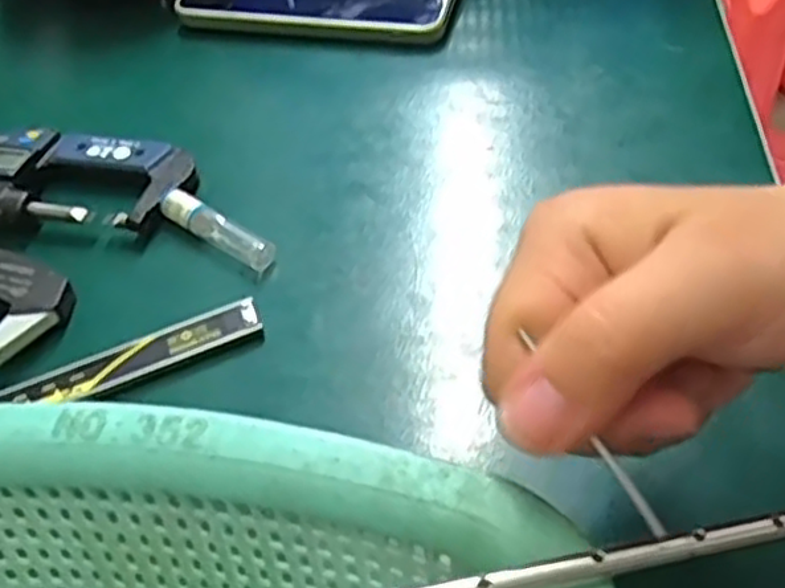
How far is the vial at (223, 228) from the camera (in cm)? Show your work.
Endpoints: (163, 198), (272, 265)
Actual size ~ 5.4 cm
Size in pixels = sqrt((272 - 163)**2 + (265 - 198)**2) = 128 px
Focal length ~ 820 px
Distance = focal length * actual size / size in pixels = 820 * 5.4 / 128 = 34.6 cm
